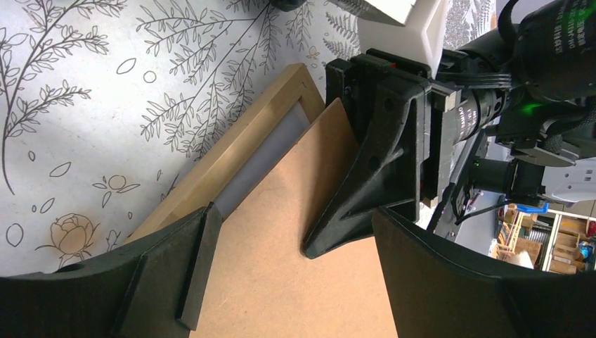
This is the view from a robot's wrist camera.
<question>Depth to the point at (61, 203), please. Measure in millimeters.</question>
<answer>From the viewpoint of this photo, the point at (61, 203) is 133 mm away.</answer>
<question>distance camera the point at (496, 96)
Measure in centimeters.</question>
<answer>The range from the camera to the point at (496, 96) is 19.1 cm.</answer>
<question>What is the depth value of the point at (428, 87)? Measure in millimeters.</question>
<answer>Looking through the camera, the point at (428, 87) is about 147 mm away.</answer>
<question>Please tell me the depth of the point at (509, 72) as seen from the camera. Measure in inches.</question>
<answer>In this image, the depth of the point at (509, 72) is roughly 7.1 in.</answer>
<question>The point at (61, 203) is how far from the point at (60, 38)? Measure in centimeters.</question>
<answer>The distance from the point at (60, 38) to the point at (61, 203) is 7.1 cm.</answer>
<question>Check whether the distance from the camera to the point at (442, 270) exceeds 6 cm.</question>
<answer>yes</answer>
